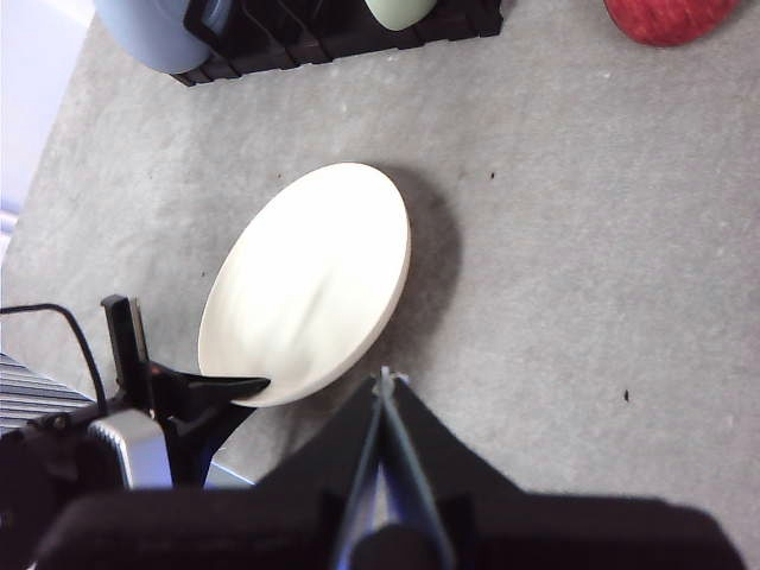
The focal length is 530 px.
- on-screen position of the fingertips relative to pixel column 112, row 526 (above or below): Above.
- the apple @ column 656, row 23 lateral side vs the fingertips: Right.
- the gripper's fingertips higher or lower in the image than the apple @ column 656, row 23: Lower.
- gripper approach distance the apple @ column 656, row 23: 20.5 centimetres.
